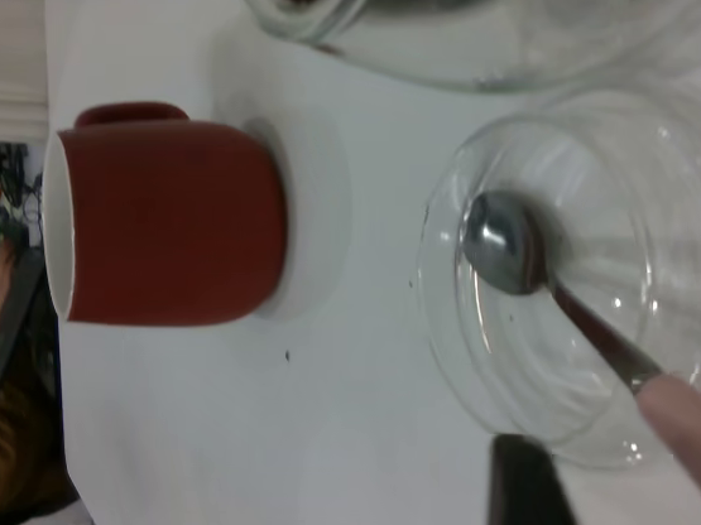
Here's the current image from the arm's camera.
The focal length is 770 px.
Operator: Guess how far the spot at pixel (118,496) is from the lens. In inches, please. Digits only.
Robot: 26.6
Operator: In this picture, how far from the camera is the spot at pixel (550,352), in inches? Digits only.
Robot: 7.6
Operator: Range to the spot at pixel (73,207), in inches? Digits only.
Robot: 11.1
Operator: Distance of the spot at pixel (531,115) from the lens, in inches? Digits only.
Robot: 7.7
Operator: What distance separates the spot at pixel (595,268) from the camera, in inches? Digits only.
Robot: 7.1
